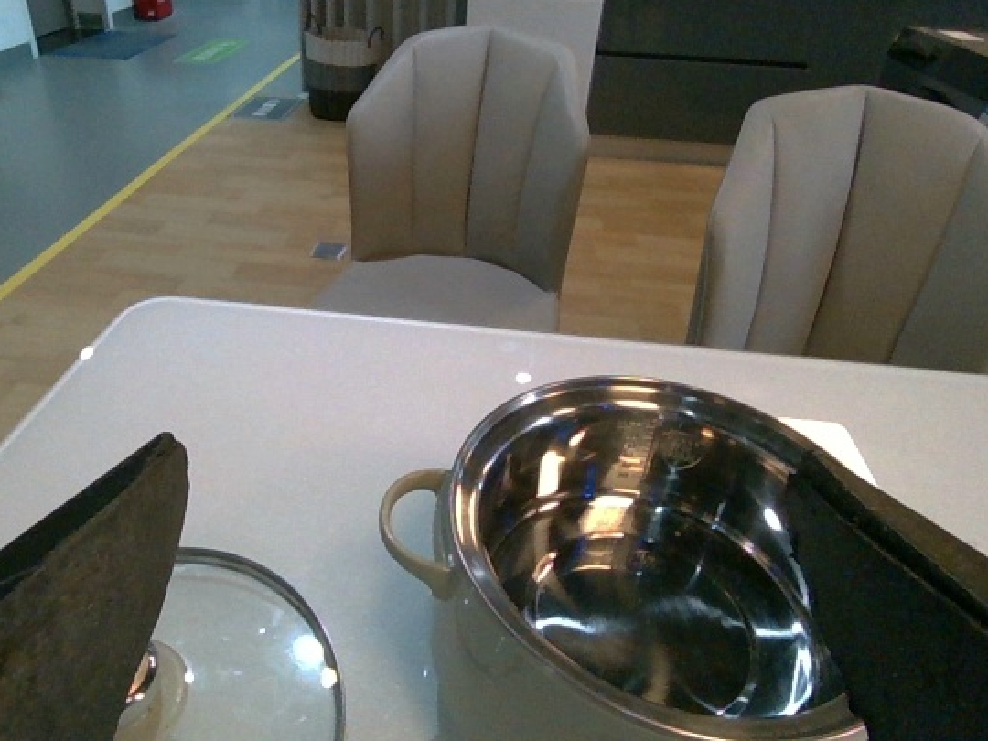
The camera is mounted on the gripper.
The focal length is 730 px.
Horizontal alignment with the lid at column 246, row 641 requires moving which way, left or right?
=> Left
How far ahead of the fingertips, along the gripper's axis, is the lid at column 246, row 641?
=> 8.7 inches
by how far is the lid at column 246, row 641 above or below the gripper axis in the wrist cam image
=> 13.6 inches down
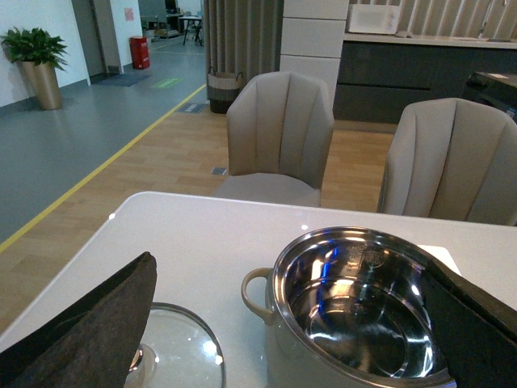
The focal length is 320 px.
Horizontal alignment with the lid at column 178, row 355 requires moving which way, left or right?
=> Left
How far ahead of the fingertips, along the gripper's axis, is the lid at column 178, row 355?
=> 8.0 inches
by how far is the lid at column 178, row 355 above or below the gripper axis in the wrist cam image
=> 13.6 inches down
